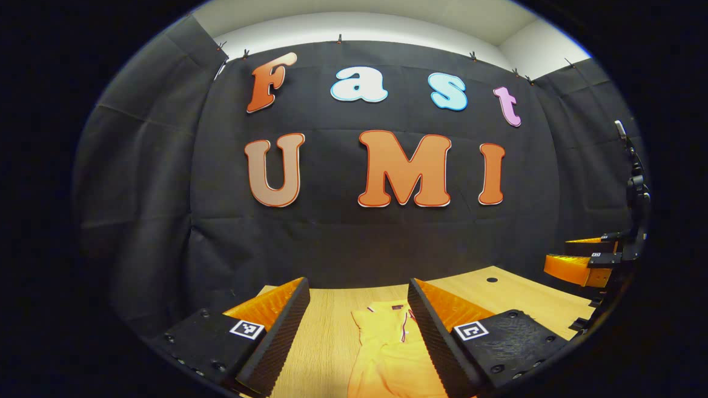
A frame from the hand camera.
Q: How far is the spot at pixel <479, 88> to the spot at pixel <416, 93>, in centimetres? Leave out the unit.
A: 43.5
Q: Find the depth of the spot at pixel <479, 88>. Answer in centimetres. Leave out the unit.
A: 73.0
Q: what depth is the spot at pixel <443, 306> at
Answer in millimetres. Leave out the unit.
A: 99
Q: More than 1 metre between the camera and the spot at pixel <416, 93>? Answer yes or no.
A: no
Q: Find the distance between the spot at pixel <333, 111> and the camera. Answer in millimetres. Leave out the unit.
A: 720
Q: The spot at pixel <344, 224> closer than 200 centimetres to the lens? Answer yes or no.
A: yes
